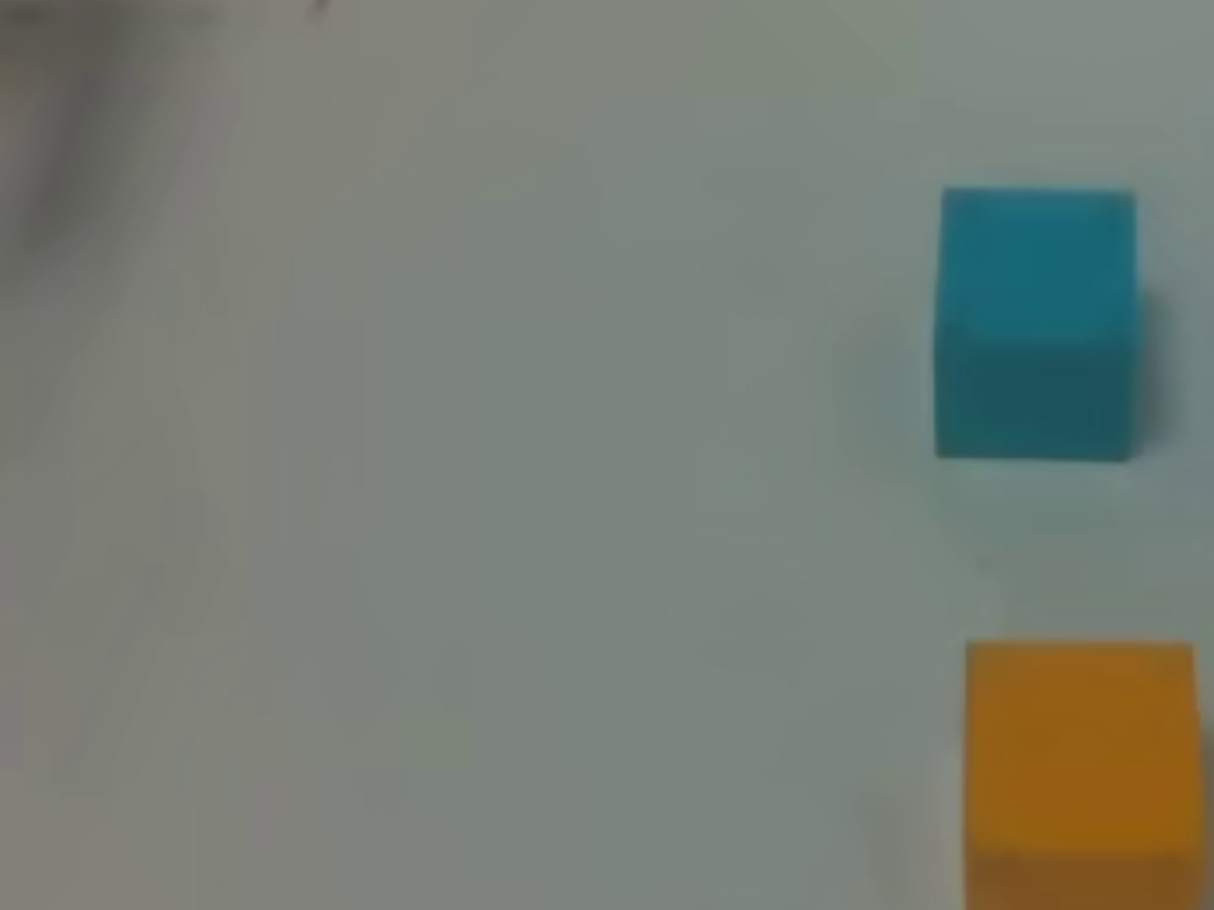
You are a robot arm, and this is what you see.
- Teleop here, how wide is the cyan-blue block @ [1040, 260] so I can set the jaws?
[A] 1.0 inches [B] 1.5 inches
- B
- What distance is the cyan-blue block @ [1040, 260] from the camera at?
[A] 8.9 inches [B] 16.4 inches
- B
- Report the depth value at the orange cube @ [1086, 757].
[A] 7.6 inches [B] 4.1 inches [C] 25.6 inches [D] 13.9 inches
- D
